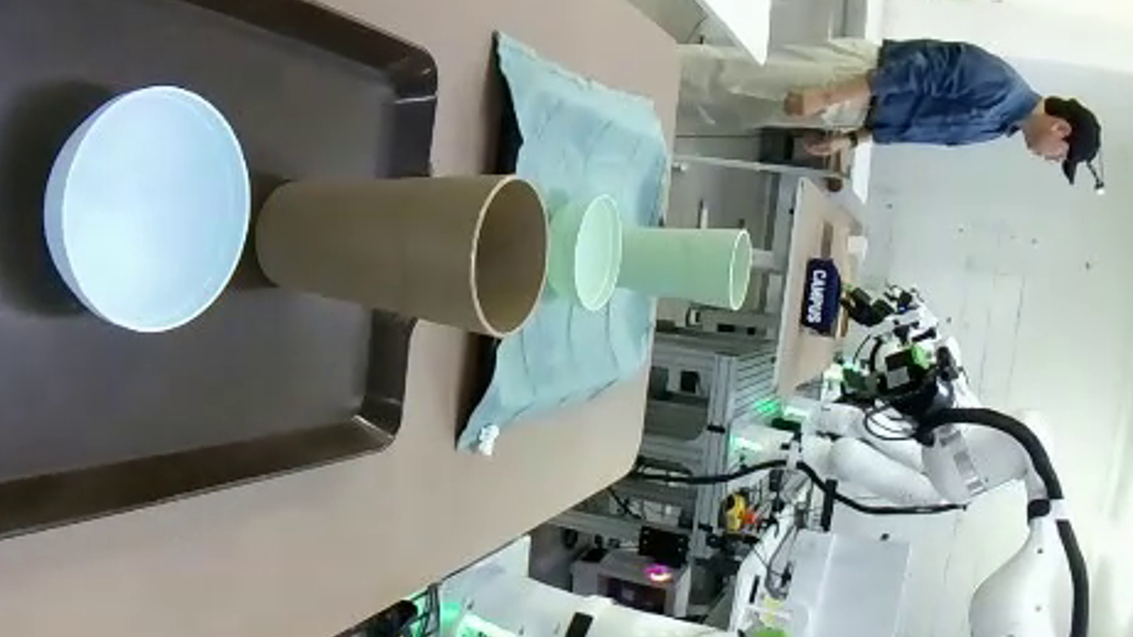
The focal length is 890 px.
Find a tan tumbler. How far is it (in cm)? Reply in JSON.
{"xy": [436, 249], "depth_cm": 44.1}
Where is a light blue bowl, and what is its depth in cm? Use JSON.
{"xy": [146, 190], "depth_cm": 39.7}
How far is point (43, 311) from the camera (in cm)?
38.1
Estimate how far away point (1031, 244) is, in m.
4.480
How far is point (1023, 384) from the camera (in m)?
4.552
